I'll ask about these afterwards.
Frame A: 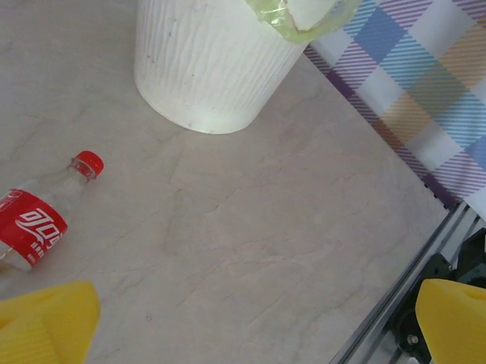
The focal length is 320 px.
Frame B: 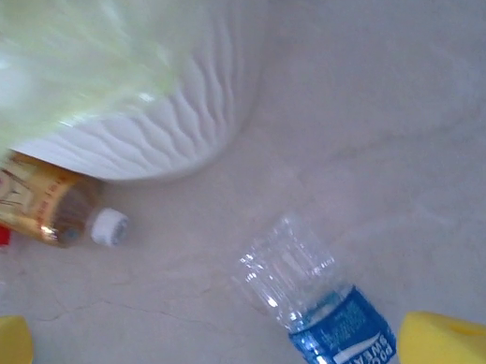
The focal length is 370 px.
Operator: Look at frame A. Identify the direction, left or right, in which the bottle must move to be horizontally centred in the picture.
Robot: right
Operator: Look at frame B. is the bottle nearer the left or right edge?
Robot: right
